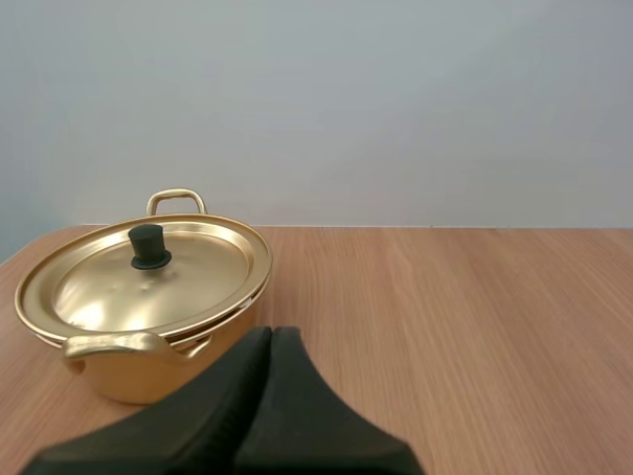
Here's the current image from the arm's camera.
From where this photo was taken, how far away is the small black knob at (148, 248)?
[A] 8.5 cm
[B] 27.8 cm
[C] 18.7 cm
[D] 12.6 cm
[B] 27.8 cm
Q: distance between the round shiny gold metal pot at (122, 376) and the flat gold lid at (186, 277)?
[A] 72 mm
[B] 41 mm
[A] 72 mm
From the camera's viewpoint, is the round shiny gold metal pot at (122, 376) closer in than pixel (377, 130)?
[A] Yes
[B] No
[A] Yes
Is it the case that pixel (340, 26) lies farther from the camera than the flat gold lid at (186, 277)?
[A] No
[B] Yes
[B] Yes
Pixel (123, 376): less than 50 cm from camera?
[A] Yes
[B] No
[A] Yes
